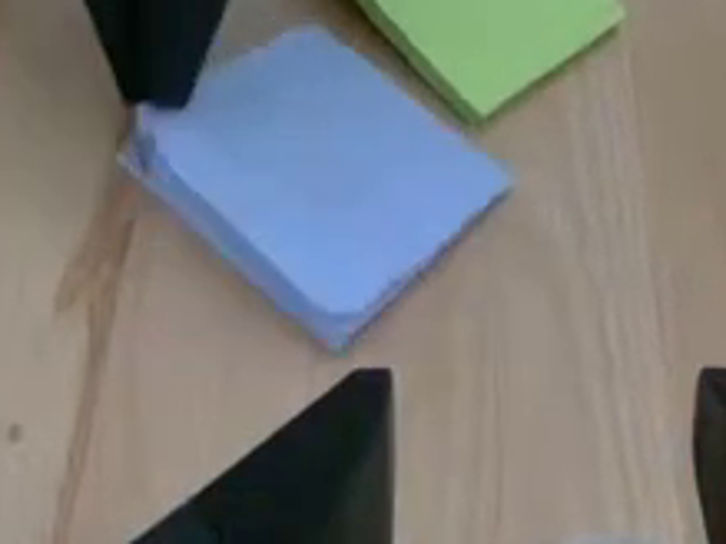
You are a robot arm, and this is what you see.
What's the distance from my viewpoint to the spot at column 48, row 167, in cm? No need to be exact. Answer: 27 centimetres
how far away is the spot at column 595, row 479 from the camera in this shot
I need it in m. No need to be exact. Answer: 0.26 metres
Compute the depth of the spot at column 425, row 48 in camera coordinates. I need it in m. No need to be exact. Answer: 0.31 metres
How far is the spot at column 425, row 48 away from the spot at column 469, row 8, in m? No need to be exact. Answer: 0.02 metres
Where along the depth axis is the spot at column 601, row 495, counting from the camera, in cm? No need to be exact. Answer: 26 centimetres
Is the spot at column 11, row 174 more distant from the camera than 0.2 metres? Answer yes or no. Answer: yes
